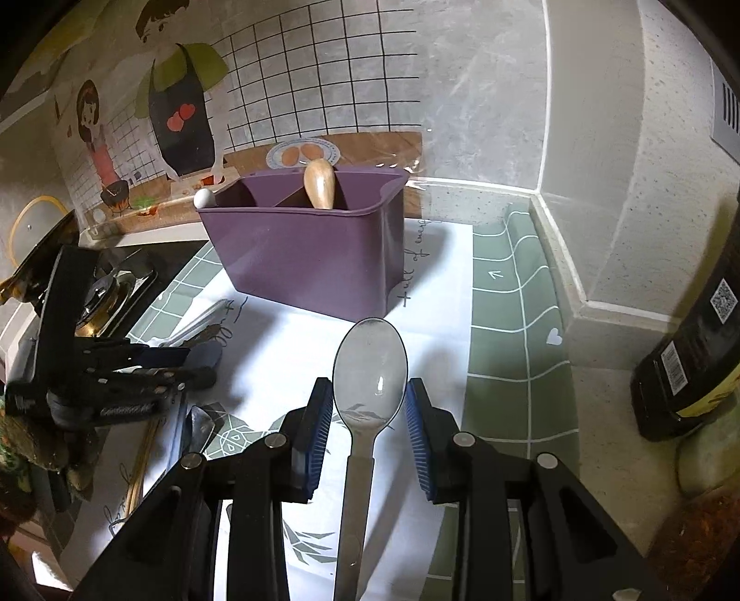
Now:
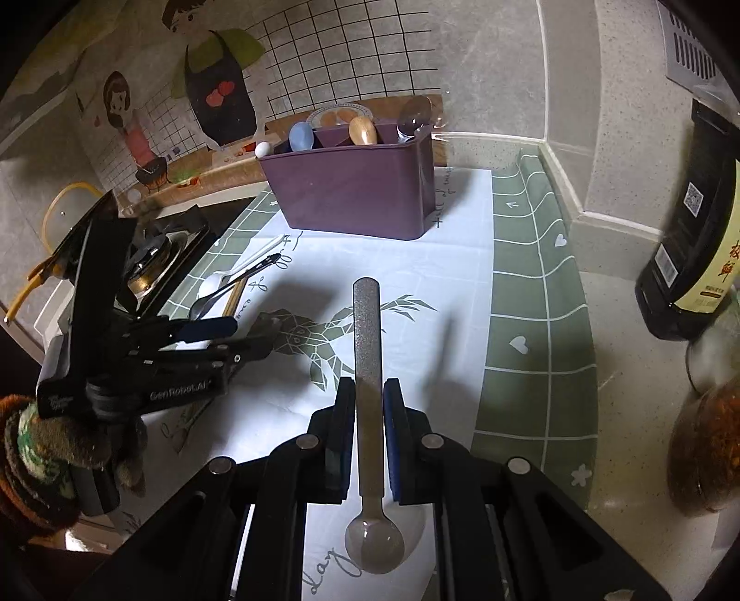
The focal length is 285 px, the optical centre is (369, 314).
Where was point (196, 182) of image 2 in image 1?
[155, 212]
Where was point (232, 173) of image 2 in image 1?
[189, 207]
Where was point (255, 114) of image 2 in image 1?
[214, 144]
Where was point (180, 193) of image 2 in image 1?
[140, 222]
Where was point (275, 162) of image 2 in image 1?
[213, 217]
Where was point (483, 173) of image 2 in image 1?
[462, 229]
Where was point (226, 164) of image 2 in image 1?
[184, 196]
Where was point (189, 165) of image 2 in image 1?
[149, 192]
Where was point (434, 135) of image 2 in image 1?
[408, 183]
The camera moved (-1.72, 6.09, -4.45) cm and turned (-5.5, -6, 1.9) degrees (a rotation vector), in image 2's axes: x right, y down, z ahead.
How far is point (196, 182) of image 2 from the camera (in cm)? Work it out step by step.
Same point in image 1: (155, 212)
Lens distortion: too large to triangulate
Depth ≈ 55.1 cm
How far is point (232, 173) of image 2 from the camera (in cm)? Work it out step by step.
Same point in image 1: (189, 207)
Lens distortion: too large to triangulate
Depth ≈ 50.6 cm
